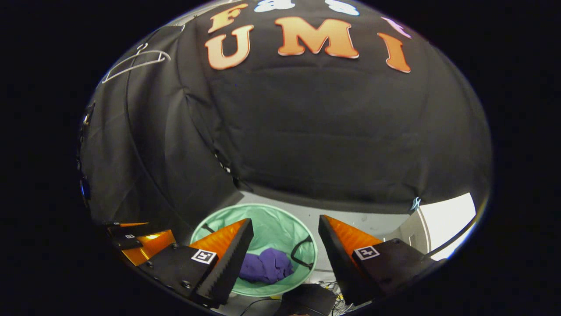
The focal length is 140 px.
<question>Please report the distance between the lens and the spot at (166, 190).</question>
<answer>Roughly 62.9 cm.</answer>
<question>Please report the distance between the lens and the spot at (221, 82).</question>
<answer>Roughly 62.8 cm.</answer>
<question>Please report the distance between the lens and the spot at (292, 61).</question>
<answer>Roughly 49.0 cm.</answer>
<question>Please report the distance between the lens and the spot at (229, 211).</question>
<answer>Roughly 43.8 cm.</answer>
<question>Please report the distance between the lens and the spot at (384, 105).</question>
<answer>Roughly 48.8 cm.</answer>
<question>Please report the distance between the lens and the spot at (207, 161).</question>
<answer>Roughly 86.5 cm.</answer>
